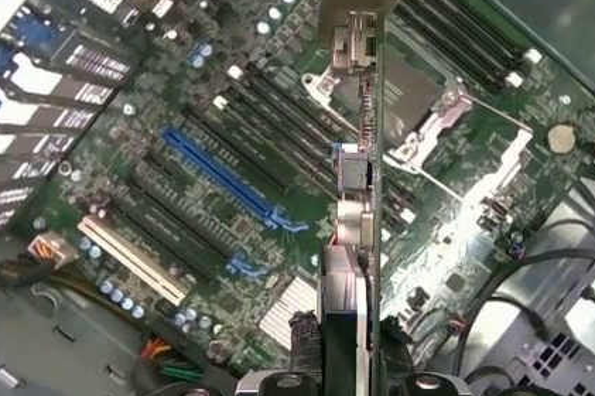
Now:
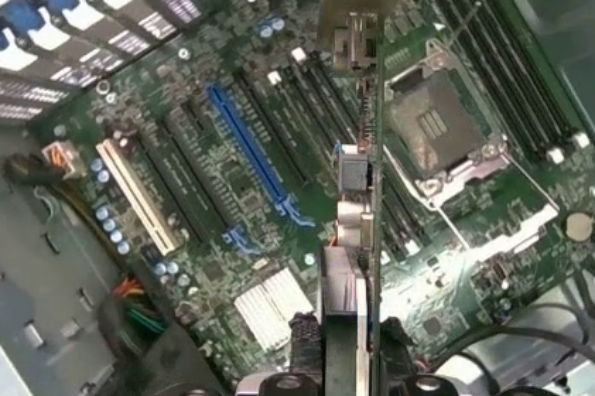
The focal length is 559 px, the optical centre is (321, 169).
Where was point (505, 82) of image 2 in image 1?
[441, 27]
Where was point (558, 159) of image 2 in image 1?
[518, 81]
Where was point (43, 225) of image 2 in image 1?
[51, 319]
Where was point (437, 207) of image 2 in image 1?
[418, 169]
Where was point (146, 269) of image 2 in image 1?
[166, 324]
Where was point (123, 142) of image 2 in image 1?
[101, 213]
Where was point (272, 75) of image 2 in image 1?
[217, 100]
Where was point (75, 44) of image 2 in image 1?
[22, 140]
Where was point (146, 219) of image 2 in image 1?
[149, 278]
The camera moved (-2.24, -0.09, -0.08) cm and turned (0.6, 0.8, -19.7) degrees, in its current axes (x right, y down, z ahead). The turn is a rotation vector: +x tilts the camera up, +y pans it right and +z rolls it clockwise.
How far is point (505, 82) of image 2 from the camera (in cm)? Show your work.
Same point in image 1: (441, 27)
Lens distortion: small
With the camera's turn undone = (441, 27) rotated by (-0.6, -0.8, 19.7) degrees = (472, 81)
Parallax in x = 472 - 505 = -33 px
Pixels from centre = 472 - 321 = 151 px
Depth = (focal length * move right - pixels from centre * move ahead) / parallax = (559 * (-2.24) - 151 * (-0.08)) / (-33) = (-1252.16 - (-12.08)) / (-33) = -1240.08 / (-33) = 37.6 cm
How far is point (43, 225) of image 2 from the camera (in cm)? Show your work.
Same point in image 1: (51, 319)
Lens distortion: small
With the camera's turn undone = (51, 319) rotated by (-0.6, -0.8, 19.7) degrees = (5, 224)
Parallax in x = 5 - 43 = -38 px
Pixels from centre = 5 - 321 = -316 px
Depth = (focal length * move right - pixels from centre * move ahead) / parallax = (559 * (-2.24) - (-316) * (-0.08)) / (-38) = (-1252.16 - 25.28) / (-38) = -1277.44 / (-38) = 33.6 cm
